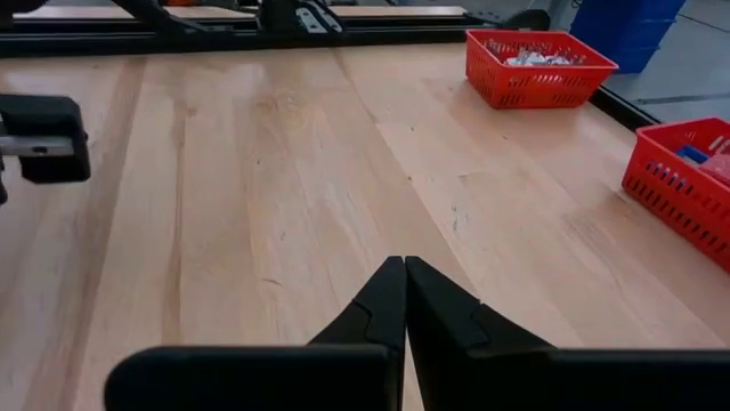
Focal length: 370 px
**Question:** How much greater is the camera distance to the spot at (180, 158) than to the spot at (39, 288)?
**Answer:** 101 mm.

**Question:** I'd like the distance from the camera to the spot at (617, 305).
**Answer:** 258 mm.

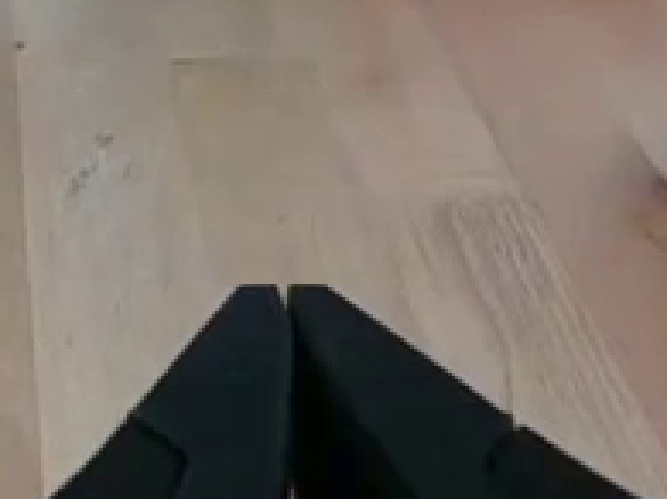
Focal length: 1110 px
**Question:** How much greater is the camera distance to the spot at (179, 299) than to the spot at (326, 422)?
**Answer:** 188 mm.

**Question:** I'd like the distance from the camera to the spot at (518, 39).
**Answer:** 390 mm.

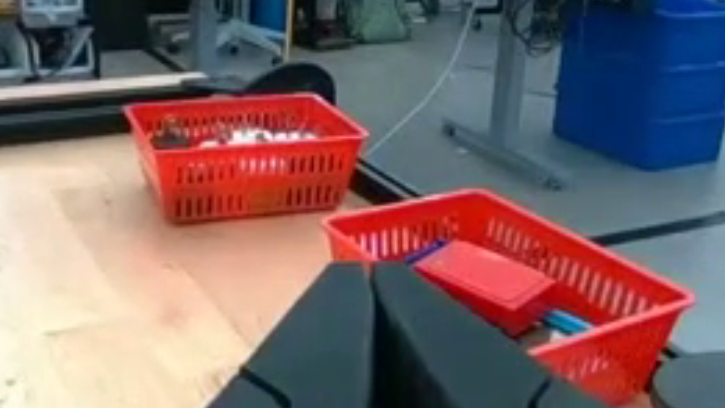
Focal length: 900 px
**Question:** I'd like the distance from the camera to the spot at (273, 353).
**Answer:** 80 mm.

